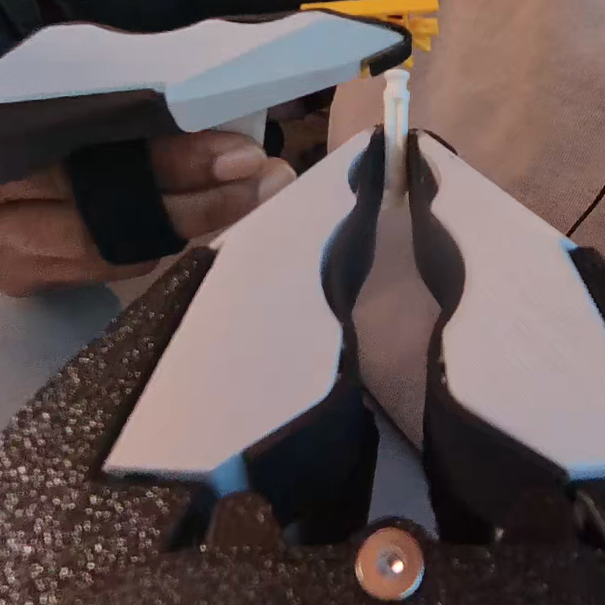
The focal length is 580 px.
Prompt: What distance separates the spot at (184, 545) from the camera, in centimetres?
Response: 6.6 centimetres, roughly.

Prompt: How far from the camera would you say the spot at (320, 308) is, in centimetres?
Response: About 8.7 centimetres from the camera.

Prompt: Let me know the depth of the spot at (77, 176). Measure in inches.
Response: 6.3 inches.

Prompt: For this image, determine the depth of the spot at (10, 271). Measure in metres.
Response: Estimated at 0.204 metres.

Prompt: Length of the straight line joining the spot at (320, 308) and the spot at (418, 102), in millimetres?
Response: I get 189 millimetres.

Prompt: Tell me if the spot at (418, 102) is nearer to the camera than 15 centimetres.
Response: no

